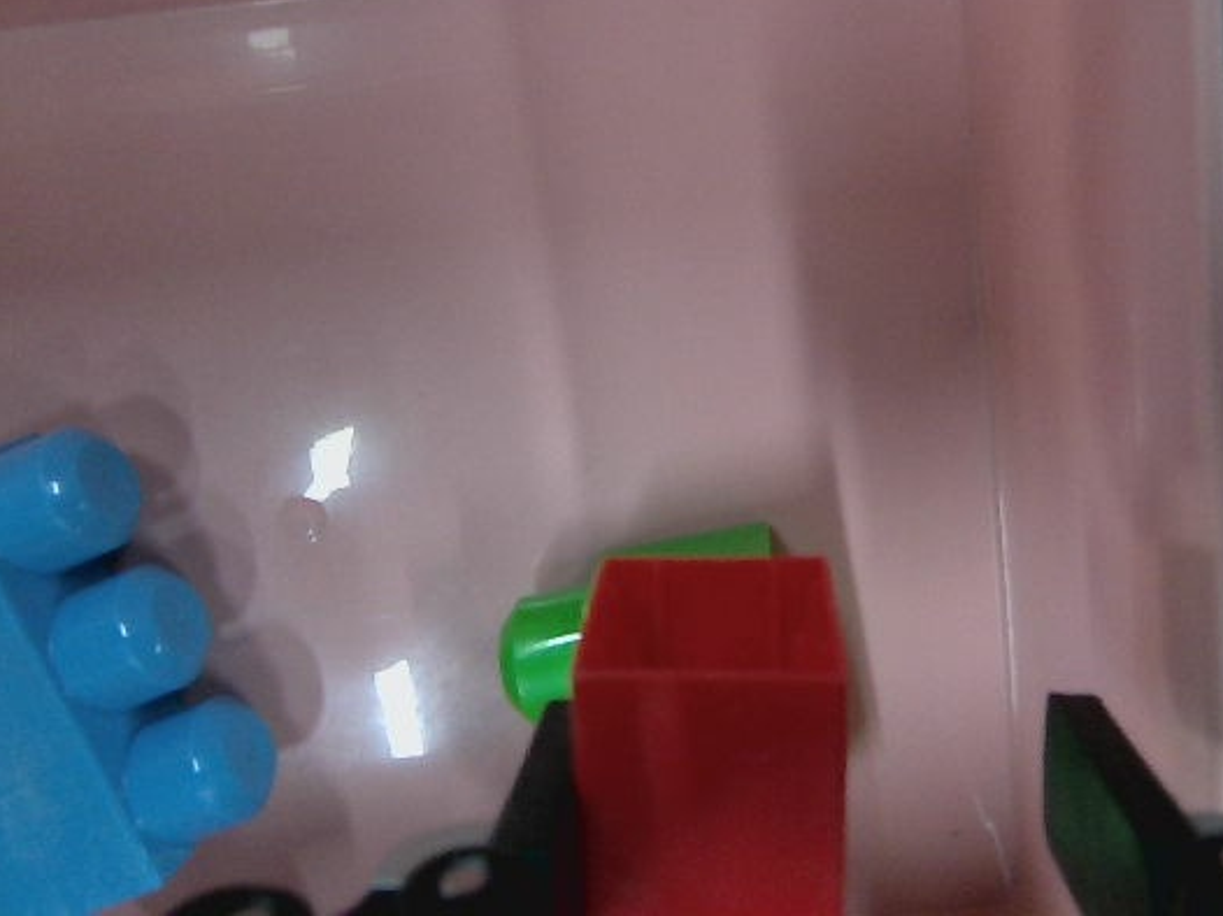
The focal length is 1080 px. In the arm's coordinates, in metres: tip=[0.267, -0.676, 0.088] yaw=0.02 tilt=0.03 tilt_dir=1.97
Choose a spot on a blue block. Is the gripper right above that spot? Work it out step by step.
Blue block: at (112, 775)
Going straight down, the gripper lands at: (819, 747)
Gap right in the image ≈ -0.142 m
Gap up in the image ≈ -0.029 m
Image right, in the arm's axes = (cos(yaw), sin(yaw)) = (cos(0.02), sin(0.02)) = (1.000, 0.020)
Image up, in the arm's axes = (-sin(yaw), cos(yaw)) = (-0.020, 1.000)
Move = gap right × image right + gap up × image up = -0.142 × (1.000, 0.020) + (-0.029) × (-0.020, 1.000) = (-0.141, -0.032) m
Goal = tip + move = (0.267, -0.676) + (-0.141, -0.032) = (0.126, -0.708) m
Distance to move = √((-0.141)² + (-0.032)²) = 0.145 m
Lined up (within 0.02 m)? 0.145 ≥ 0.02, so no
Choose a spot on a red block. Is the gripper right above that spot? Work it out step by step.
Red block: at (712, 677)
Going straight down, the gripper lands at: (819, 747)
Gap right in the image ≈ -0.015 m
Gap up in the image ≈ 0.018 m
Image right, in the arm's axes = (cos(yaw), sin(yaw)) = (cos(0.02), sin(0.02)) = (1.000, 0.020)
Image up, in the arm's axes = (-sin(yaw), cos(yaw)) = (-0.020, 1.000)
Move = gap right × image right + gap up × image up = -0.015 × (1.000, 0.020) + 0.018 × (-0.020, 1.000) = (-0.015, 0.018) m
Goal = tip + move = (0.267, -0.676) + (-0.015, 0.018) = (0.252, -0.658) m
Distance to move = √((-0.015)² + 0.018²) = 0.023 m
Lined up (within 0.02 m)? 0.023 ≥ 0.02, so no
